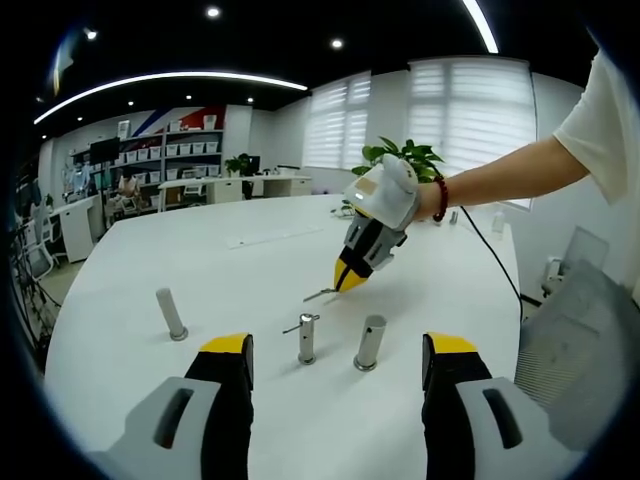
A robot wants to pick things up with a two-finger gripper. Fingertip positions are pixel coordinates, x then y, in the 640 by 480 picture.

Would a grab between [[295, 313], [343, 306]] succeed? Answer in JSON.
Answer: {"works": false, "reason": "misses"}

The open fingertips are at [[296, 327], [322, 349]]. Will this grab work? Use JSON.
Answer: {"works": true}

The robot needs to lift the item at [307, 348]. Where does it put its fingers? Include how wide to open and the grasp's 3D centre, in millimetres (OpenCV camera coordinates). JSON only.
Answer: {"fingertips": [[286, 333], [330, 344]], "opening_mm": 46, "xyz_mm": [-26, 95, 194]}

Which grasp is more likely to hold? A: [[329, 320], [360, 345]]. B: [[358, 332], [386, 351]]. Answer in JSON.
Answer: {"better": "B", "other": "finger_hits_object"}

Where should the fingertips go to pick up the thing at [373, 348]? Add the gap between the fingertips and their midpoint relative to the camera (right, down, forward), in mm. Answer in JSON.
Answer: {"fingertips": [[354, 330], [388, 356]], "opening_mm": 48, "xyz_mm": [36, 99, 192]}

